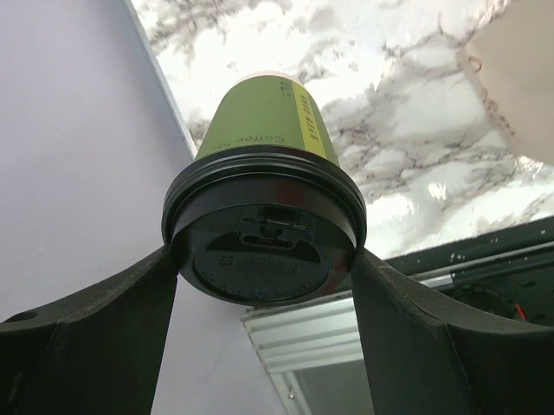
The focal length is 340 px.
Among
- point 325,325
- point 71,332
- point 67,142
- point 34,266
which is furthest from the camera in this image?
point 325,325

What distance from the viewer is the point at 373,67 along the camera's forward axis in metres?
0.349

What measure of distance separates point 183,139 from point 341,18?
24.3 cm

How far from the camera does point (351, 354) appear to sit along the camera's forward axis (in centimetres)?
44.9

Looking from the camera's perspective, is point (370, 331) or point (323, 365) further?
point (323, 365)

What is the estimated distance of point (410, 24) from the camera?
33.0cm

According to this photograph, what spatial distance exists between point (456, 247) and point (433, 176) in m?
0.087

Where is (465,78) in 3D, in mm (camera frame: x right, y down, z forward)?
(182, -131, 328)

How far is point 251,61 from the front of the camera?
38.4 centimetres

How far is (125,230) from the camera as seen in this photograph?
0.345 m

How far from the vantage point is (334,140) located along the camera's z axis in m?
0.381

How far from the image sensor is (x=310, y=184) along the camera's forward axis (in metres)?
0.127

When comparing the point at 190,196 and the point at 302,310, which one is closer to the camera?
the point at 190,196

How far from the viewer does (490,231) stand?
0.359 metres

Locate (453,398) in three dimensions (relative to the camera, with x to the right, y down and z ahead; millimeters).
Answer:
(34, 36, 65)

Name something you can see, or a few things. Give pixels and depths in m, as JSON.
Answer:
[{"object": "takeout coffee", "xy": [260, 130], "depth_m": 0.145}, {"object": "marble tabletop", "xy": [415, 121], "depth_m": 0.351}]

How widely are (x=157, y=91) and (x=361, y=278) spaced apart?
40.3 cm

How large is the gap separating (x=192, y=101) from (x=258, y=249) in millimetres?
335
